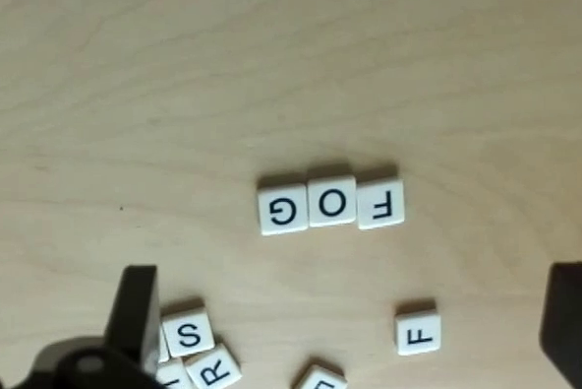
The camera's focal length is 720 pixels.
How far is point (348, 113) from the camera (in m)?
0.267
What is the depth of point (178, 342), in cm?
29.4
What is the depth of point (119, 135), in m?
0.260
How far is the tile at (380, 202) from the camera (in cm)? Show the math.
True size ≈ 1.8 cm
Opposite edges: (357, 205), (404, 201)
Apparent size = √((404 − 357)² + (205 − 201)²) = 47 px
Depth = focal length × true size ÷ apparent size = 720 × 1.8 ÷ 47 = 27.6 cm
